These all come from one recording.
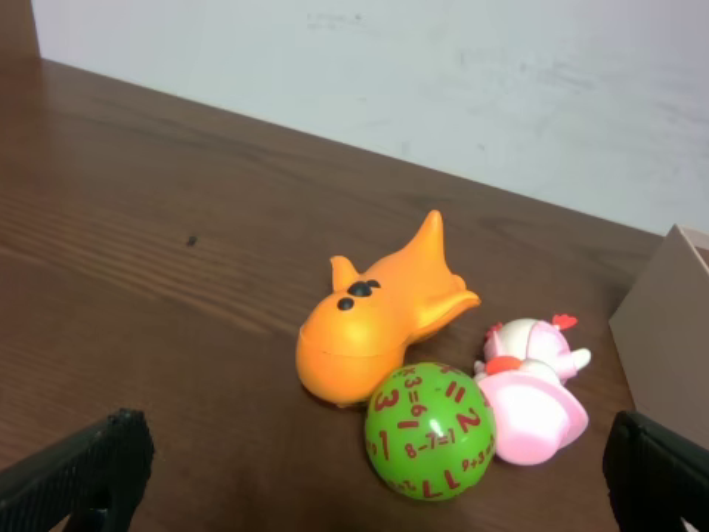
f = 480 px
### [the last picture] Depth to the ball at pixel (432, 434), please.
Close to 0.211 m.

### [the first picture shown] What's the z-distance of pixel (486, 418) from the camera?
It's roughly 0.223 m from the lens.

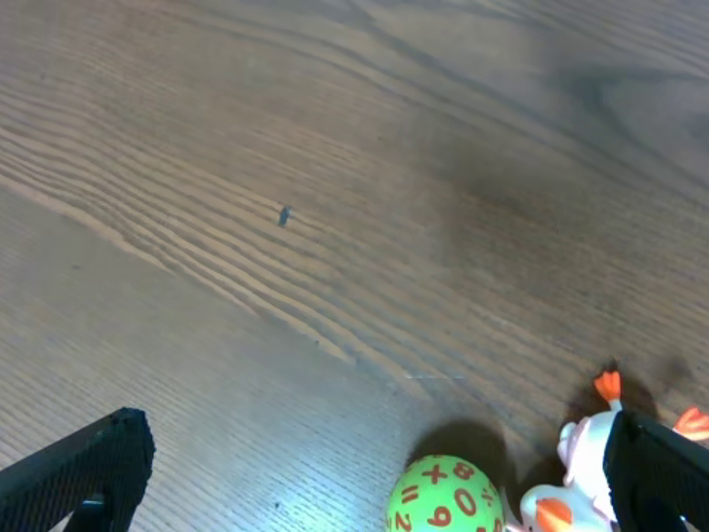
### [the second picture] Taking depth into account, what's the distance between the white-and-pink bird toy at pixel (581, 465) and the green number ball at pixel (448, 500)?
About 0.077 m, straight-line.

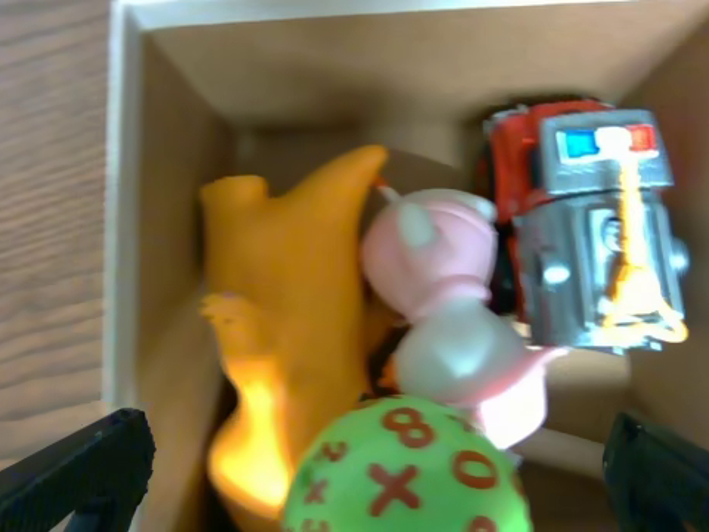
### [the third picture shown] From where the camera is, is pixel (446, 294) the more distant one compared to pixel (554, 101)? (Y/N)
N.

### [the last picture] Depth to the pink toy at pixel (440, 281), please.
It's roughly 0.171 m from the lens.

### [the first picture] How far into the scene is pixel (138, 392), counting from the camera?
Roughly 0.268 m.

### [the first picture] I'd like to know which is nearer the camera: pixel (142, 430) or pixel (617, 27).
It looks like pixel (142, 430) is nearer.

